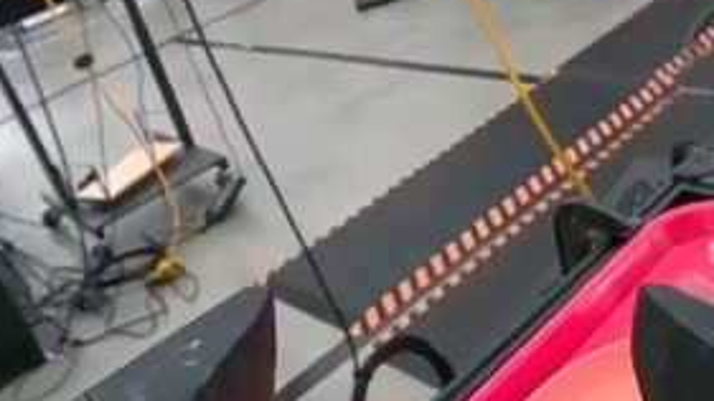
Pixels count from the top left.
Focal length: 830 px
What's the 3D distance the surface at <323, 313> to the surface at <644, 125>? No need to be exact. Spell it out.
One hundred fifteen centimetres
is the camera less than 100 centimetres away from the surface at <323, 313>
No
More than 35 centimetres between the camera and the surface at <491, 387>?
Yes
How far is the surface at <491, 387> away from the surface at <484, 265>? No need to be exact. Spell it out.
One hundred sixty centimetres
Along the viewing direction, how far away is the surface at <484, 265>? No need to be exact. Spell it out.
Two hundred eleven centimetres
